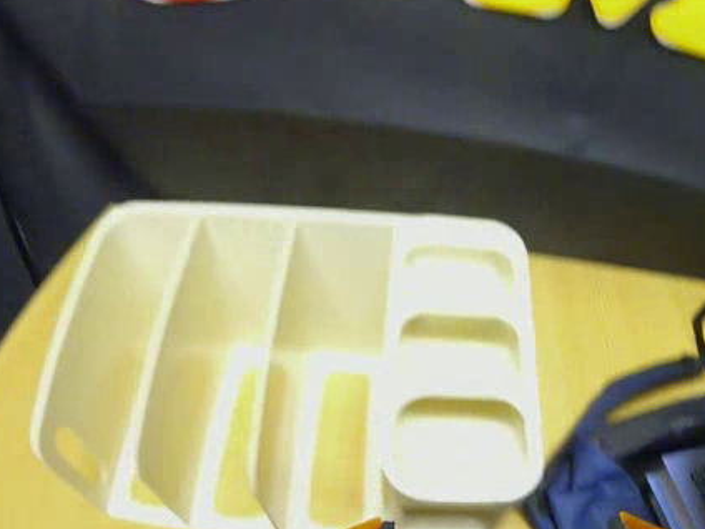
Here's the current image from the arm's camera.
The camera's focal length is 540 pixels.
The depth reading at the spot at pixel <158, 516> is thirty-eight centimetres.
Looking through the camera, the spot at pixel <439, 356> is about thirty-four centimetres away.
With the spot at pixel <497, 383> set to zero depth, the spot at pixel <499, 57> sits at eighteen centimetres.
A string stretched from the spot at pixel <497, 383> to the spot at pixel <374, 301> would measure seventeen centimetres.
